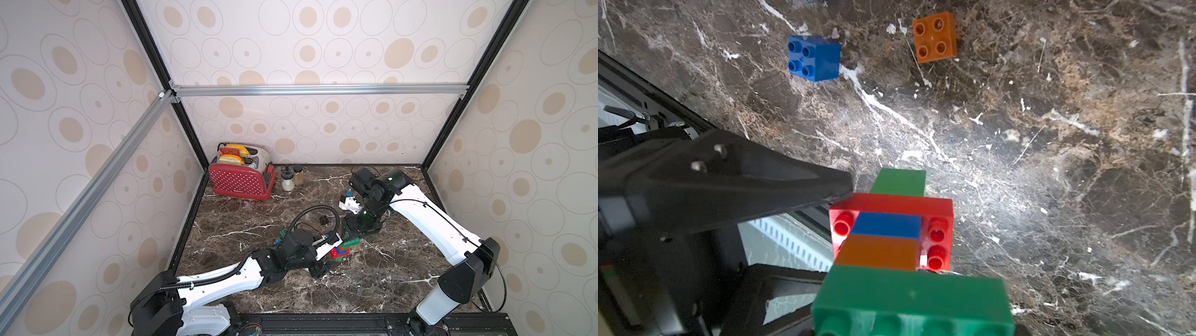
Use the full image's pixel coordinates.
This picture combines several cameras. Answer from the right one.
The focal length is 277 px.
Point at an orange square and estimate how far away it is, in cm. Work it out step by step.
Location: (935, 37)
Edges: (914, 41), (956, 33)
Size in pixels = √((956 − 914)² + (41 − 33)²) = 43 px
Actual size ≈ 3.6 cm
Depth = focal length × actual size ÷ size in pixels = 277 × 3.6 ÷ 43 = 23.2 cm
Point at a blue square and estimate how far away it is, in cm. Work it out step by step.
Location: (814, 58)
Edges: (788, 58), (839, 58)
Size in pixels = 839 − 788 = 51 px
Actual size ≈ 4.8 cm
Depth = focal length × actual size ÷ size in pixels = 277 × 4.8 ÷ 51 = 26.1 cm
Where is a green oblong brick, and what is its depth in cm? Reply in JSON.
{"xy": [913, 324], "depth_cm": 8.5}
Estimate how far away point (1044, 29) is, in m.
0.218
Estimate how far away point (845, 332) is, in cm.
8.6
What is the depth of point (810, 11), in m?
0.282
